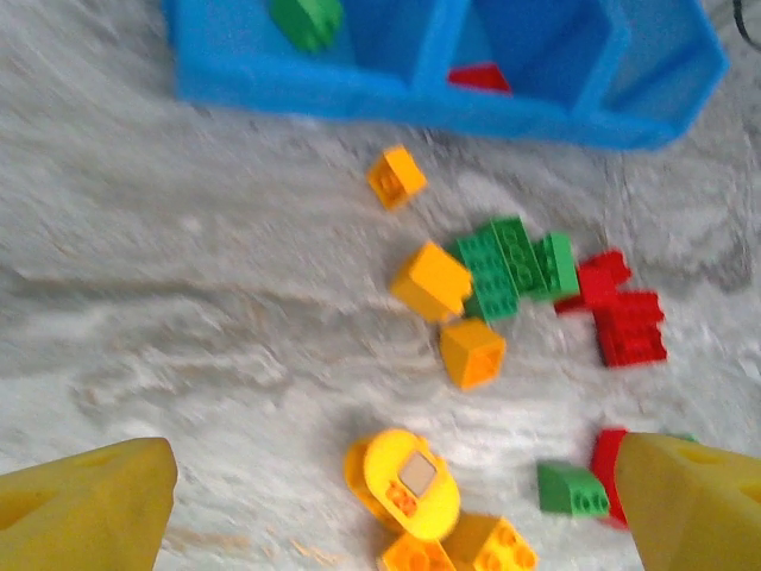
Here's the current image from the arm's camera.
Query: In the gripper's own coordinates, how far up or down is the green lego at (x=572, y=490) from its approach axis? (Unit: centimeters)
Result: 17.2 centimeters down
Query: Hand frame: the blue bin at (x=590, y=66)'s up/down offset from the tool axis? (Unit: centimeters)
Result: 7.1 centimeters up
Query: Should you shift left or right to be lined up with the green lego at (x=572, y=490)?
Result: Right
Query: Which way should the end effector shift to line up with the small green sloped brick at (x=553, y=250), left or right?
Result: Right
